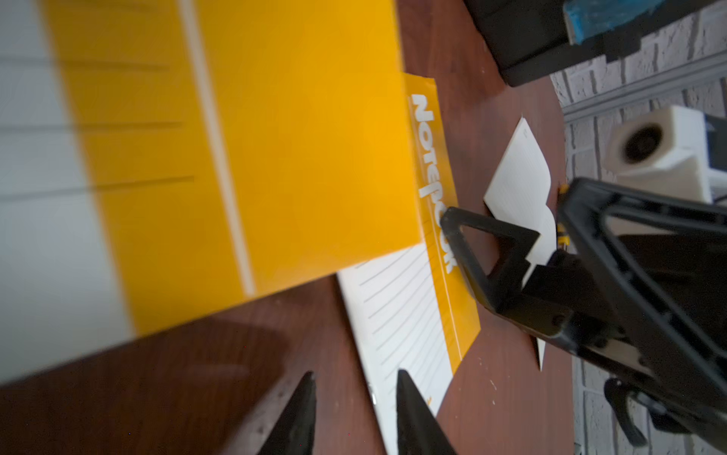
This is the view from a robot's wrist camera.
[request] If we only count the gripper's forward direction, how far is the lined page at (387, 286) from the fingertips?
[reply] Roughly 0.053 metres ahead of the tips.
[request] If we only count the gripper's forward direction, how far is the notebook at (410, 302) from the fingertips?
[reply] Roughly 0.060 metres ahead of the tips.
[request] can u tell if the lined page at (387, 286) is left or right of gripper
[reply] I'm going with right.
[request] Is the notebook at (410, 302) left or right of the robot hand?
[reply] Right, judging by the image.
